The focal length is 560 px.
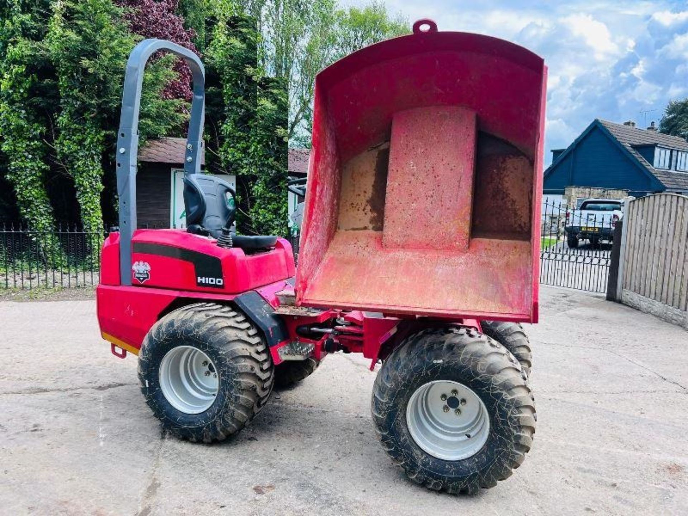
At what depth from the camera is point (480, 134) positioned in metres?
3.66

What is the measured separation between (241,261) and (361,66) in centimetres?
153

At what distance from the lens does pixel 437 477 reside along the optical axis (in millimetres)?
3178

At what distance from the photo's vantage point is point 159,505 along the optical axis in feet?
9.93

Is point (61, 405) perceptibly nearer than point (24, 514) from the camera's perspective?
No

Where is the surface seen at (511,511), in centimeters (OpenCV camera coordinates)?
(91, 138, 306)

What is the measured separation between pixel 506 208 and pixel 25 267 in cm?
1145

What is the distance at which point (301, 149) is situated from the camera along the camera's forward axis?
44.0 ft

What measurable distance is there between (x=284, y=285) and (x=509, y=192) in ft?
6.12

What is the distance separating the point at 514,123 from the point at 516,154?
196 millimetres

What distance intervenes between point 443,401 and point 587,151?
110 feet

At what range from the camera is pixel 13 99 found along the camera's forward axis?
11711mm

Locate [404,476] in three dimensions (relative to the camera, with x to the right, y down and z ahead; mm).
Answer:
(367, 1329, 3412)

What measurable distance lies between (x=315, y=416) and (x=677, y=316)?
605cm

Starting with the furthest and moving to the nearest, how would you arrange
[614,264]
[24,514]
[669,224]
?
[614,264] > [669,224] > [24,514]

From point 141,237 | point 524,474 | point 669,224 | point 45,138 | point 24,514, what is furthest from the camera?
point 45,138

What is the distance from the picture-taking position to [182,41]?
13805mm

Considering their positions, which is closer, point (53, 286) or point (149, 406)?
point (149, 406)

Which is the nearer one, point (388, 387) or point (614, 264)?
point (388, 387)

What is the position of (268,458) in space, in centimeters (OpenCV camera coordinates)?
(-49, 130, 364)

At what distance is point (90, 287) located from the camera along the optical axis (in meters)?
10.2

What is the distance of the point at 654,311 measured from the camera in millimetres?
8469

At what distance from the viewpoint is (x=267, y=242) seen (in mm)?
4324
